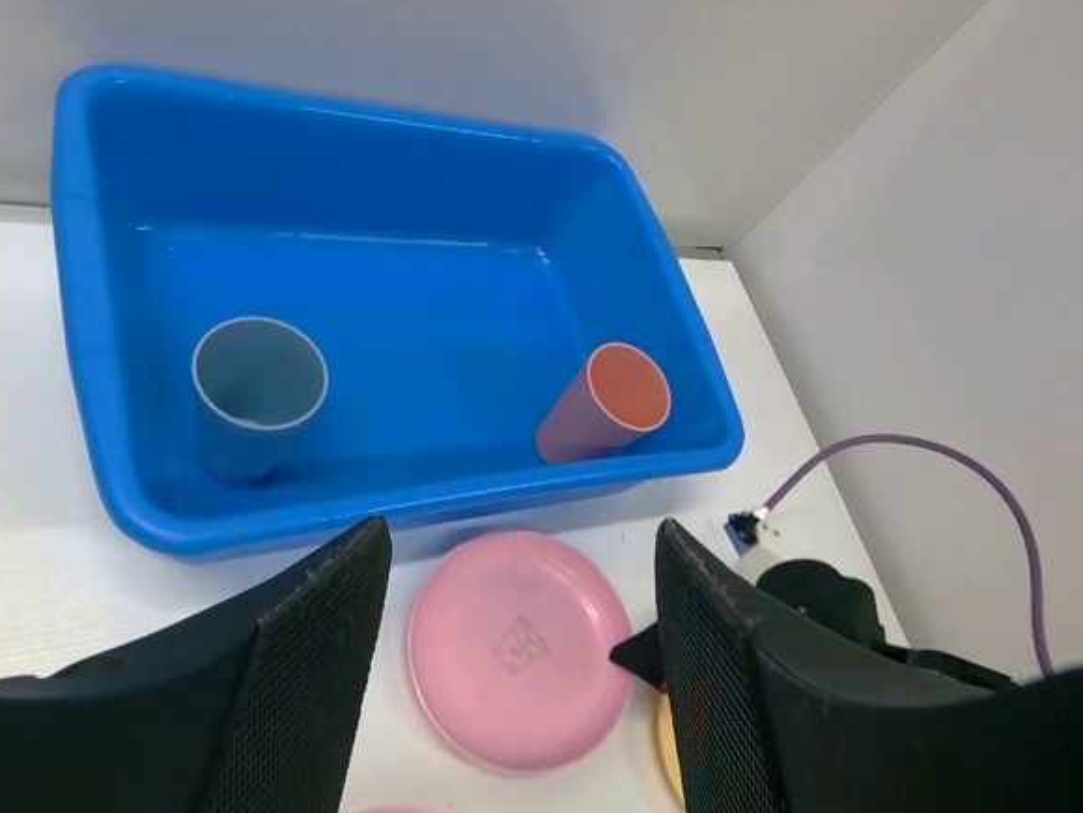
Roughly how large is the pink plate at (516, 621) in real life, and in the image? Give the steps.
Actual span ≈ 19.7 cm
Edge pixels: (520, 533), (520, 769)
Span in pixels = 769 - 533 = 236 px
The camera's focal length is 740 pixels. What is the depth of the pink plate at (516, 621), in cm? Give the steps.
Depth = focal length * actual span / span in pixels = 740 * 19.7 / 236 = 61.8 cm
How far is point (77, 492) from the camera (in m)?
0.528
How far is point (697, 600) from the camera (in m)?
0.102
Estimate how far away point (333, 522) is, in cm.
45.6
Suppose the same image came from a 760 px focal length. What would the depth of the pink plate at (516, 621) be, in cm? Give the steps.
Depth = focal length * actual span / span in pixels = 760 * 19.7 / 236 = 63.4 cm
